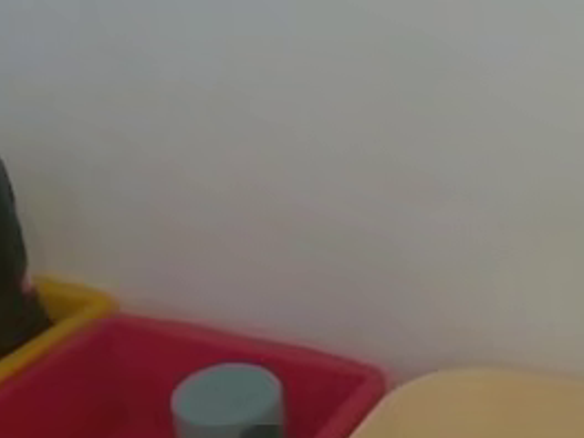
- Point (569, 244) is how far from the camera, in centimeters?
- 39.7 centimeters
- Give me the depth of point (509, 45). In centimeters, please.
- 37.4 centimeters
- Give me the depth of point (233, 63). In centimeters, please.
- 45.0 centimeters
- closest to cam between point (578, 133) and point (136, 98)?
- Point (578, 133)
